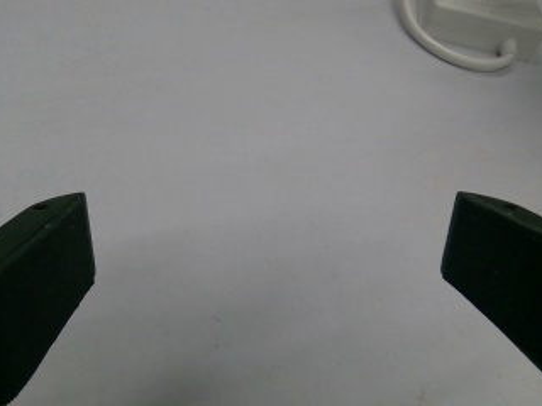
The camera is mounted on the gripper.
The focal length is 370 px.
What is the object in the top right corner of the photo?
It is a white, block-shaped object with a thick white cable curving from it, and it looks like part of a power strip.
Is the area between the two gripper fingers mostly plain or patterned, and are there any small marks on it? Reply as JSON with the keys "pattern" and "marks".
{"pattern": "mostly plain", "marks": "a few tiny specks"}
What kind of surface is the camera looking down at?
It is looking at a flat, pale white or light grey surface that is mostly empty.
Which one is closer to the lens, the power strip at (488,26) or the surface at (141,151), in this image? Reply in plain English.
In the comparison between the power strip at (488,26) and the surface at (141,151), the closer to the camera is the surface at (141,151).
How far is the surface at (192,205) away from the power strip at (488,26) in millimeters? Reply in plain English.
The distance separating the surface at (192,205) and the power strip at (488,26) is roughly 269 mm.
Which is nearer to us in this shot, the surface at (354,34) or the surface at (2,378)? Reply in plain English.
Of the surface at (2,378) and the surface at (354,34), the one nearer the lens is the surface at (2,378).
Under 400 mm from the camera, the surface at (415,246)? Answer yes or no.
yes
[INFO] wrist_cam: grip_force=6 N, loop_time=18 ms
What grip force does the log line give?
The log line gives a grip force of 6 N.
